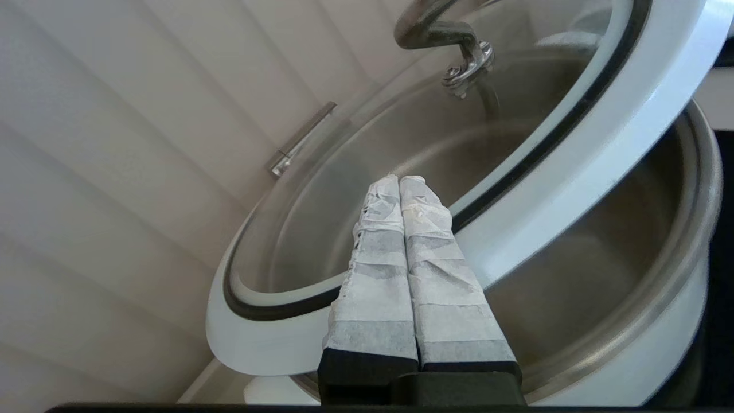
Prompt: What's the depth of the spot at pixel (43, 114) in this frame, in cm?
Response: 30.7 cm

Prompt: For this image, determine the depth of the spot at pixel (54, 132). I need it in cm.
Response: 31.5 cm

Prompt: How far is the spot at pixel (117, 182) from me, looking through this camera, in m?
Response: 0.354 m

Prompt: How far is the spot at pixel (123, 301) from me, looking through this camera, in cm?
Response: 38.4 cm

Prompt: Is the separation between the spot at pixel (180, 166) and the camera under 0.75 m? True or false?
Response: true

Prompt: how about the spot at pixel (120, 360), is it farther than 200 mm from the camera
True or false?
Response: true

